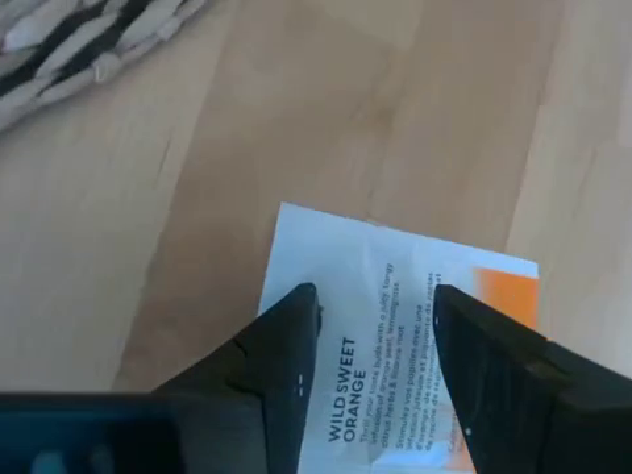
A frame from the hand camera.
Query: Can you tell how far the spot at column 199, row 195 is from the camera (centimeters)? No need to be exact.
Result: 9 centimeters.
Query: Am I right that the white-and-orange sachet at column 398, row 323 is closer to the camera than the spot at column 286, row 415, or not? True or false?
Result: False
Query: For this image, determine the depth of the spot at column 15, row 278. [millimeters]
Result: About 81 millimeters.
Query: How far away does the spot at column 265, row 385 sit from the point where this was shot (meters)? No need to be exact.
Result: Somewhere near 0.07 meters.
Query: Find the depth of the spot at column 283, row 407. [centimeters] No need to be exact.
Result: 7 centimeters or so.
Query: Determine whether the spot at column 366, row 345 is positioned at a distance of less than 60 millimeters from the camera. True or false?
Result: False
